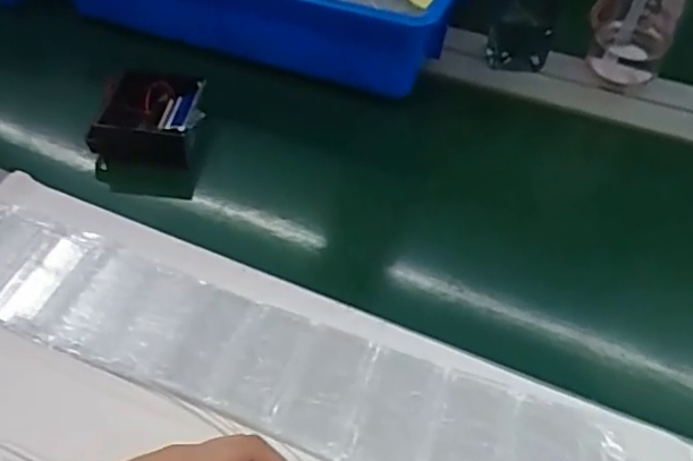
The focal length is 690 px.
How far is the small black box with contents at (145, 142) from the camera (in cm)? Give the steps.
Endpoints: (146, 70), (146, 195)
Physical span ≈ 11.3 cm
Span in pixels = 195 - 70 = 125 px
Depth = focal length × physical span / span in pixels = 690 × 11.3 / 125 = 62.4 cm
